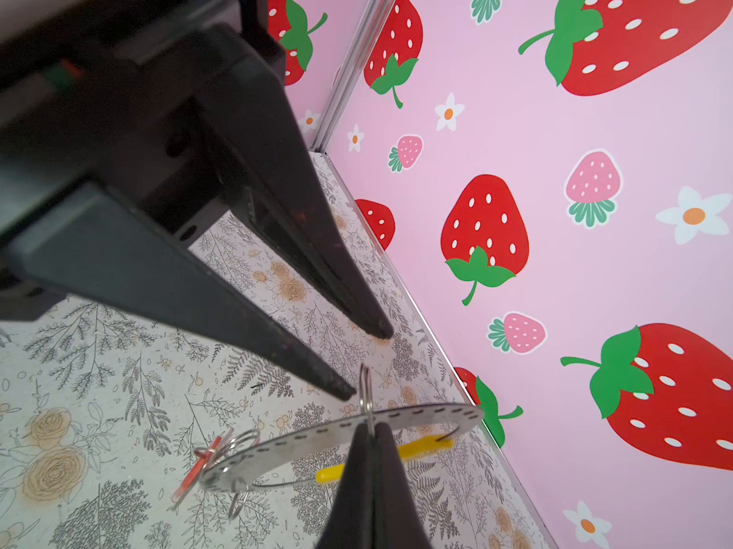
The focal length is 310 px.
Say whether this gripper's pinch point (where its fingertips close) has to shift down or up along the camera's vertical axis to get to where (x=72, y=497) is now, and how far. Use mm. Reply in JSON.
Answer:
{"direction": "down", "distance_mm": 133}

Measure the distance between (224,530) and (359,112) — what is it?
0.756 metres

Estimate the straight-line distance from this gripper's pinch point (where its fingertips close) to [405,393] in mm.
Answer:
443

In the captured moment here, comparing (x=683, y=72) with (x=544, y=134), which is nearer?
(x=683, y=72)

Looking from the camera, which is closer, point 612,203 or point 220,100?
point 220,100

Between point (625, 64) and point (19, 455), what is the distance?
762mm

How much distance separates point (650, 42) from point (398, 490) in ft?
1.823

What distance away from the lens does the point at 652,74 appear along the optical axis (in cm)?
37.0

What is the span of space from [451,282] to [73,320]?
559 mm

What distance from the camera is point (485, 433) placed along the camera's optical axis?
0.552 metres

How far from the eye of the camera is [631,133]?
15.39 inches

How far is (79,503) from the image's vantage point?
27.7 cm

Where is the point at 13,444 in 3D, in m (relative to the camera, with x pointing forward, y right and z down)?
(0.278, -0.307, 0.139)

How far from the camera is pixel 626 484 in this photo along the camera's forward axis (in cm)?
43.6

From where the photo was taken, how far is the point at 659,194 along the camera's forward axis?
37.9 centimetres

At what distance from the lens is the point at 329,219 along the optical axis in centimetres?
8.3

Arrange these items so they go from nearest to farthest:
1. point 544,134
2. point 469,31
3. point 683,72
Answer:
point 683,72
point 544,134
point 469,31

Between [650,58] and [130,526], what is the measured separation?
2.412ft

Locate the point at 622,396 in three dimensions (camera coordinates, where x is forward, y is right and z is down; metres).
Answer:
(0.430, 0.362, 0.162)

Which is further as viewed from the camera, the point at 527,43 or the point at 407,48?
the point at 407,48

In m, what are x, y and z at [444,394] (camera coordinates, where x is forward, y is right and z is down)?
(0.552, 0.139, 0.201)

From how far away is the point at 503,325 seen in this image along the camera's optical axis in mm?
545

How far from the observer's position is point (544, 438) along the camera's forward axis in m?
0.512

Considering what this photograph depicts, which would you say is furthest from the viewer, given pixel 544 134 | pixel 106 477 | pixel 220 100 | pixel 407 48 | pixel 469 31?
pixel 407 48

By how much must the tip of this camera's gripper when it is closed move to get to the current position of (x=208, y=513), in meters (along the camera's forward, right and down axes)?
(0.219, -0.158, 0.174)

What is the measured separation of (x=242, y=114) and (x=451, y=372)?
597mm

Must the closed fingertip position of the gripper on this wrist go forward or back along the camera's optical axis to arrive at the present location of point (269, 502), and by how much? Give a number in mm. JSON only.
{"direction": "forward", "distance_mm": 247}
